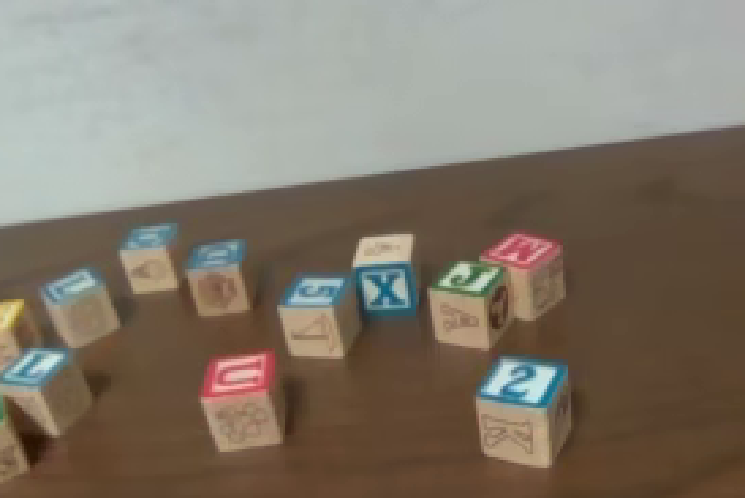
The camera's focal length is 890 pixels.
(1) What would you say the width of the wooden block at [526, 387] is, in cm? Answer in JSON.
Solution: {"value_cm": 3.5}
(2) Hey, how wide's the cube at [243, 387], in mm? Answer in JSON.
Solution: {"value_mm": 33}
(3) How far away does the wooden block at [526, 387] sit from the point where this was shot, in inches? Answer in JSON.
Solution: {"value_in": 13.5}
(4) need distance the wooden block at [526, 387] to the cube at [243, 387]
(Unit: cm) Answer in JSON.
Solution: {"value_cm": 12.0}
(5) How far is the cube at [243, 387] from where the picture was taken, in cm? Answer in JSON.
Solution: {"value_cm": 37.8}
